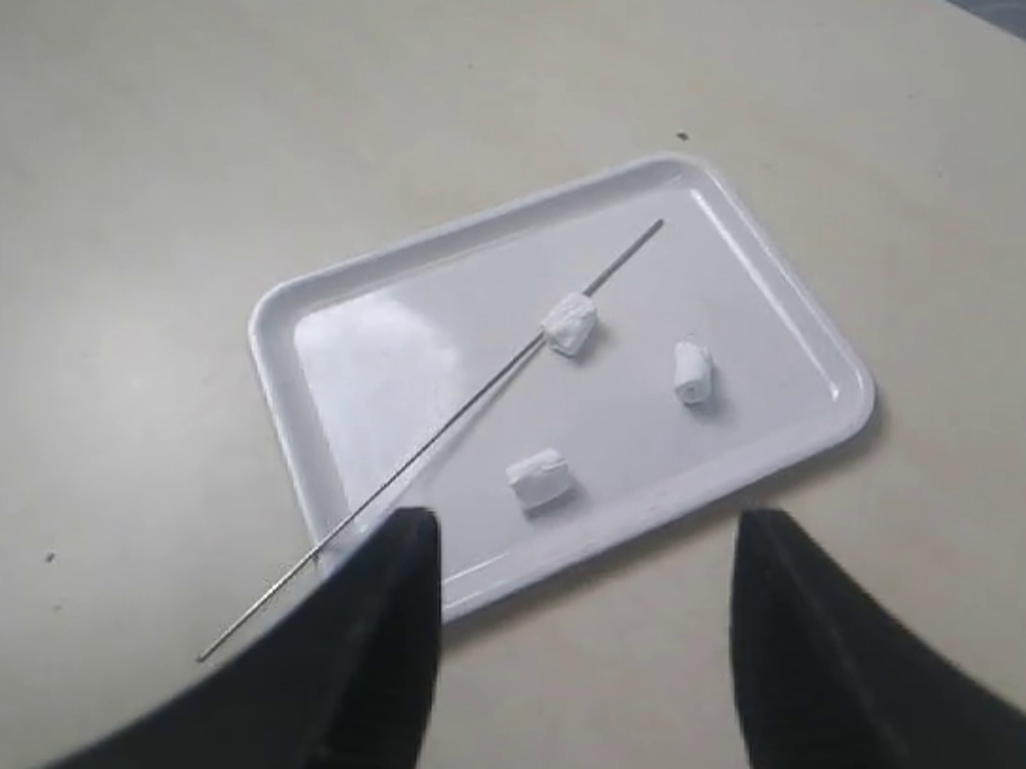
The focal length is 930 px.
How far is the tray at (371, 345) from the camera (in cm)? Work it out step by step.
True span ~ 26.6 cm
Opposite edges: (294, 477), (809, 292)
Span in pixels = sqrt((809 - 294)**2 + (477 - 292)**2) = 547 px
Distance = focal length * true span / span in pixels = 930 * 26.6 / 547 = 45.2 cm
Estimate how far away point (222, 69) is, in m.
0.60
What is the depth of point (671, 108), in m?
0.58
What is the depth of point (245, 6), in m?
0.64
